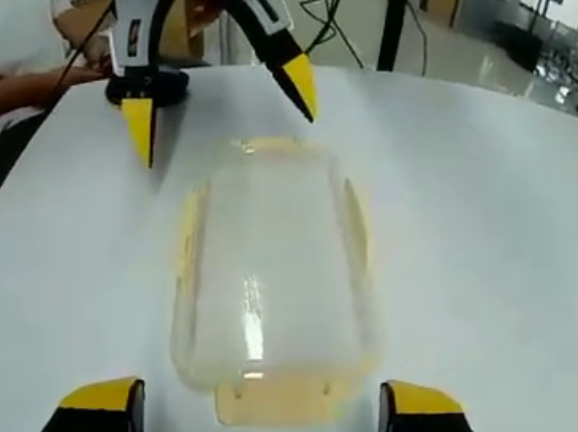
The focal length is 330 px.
### left or right: which way does the stand near (393,19) go to reach the container near (266,265)?
left

### If the fingers spread to 0.05 metres, is the container near (266,265) too wide for them? (Y/N)
Y

### If the robot picked up the stand near (393,19) and carried it to the container near (266,265), would that object end up farther from the camera or closer to it than where it started?
closer

